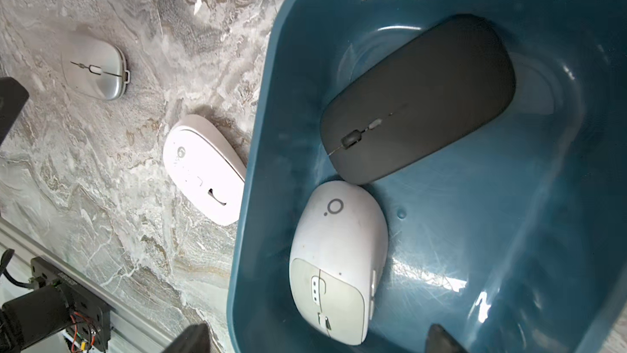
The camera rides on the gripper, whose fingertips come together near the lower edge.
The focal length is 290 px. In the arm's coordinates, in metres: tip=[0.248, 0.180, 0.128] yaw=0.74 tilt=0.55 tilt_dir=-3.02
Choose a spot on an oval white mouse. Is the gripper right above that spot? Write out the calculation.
Oval white mouse: at (203, 163)
Where the gripper would land: (394, 228)
Error right in the image ≈ -0.152 m
Error up in the image ≈ 0.036 m
Image right, in the arm's axes = (cos(yaw), sin(yaw)) = (cos(0.74), sin(0.74)) = (0.738, 0.674)
Image up, in the arm's axes = (-sin(yaw), cos(yaw)) = (-0.674, 0.738)
Move = error right × image right + error up × image up = -0.152 × (0.738, 0.674) + 0.036 × (-0.674, 0.738) = (-0.136, -0.076) m
Target = tip + move = (0.248, 0.180) + (-0.136, -0.076) = (0.112, 0.104) m
Distance to move = √((-0.136)² + (-0.076)²) = 0.156 m
Lined up (within 0.02 m)? 0.156 ≥ 0.02, so no
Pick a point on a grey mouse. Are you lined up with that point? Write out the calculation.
Grey mouse: at (97, 75)
Where the gripper would land: (394, 228)
Error right in the image ≈ -0.329 m
Error up in the image ≈ 0.115 m
Image right, in the arm's axes = (cos(yaw), sin(yaw)) = (cos(0.74), sin(0.74)) = (0.738, 0.674)
Image up, in the arm's axes = (-sin(yaw), cos(yaw)) = (-0.674, 0.738)
Move = error right × image right + error up × image up = -0.329 × (0.738, 0.674) + 0.115 × (-0.674, 0.738) = (-0.320, -0.137) m
Target = tip + move = (0.248, 0.180) + (-0.320, -0.137) = (-0.072, 0.043) m
Distance to move = √((-0.320)² + (-0.137)²) = 0.348 m
Lined up (within 0.02 m)? 0.348 ≥ 0.02, so no
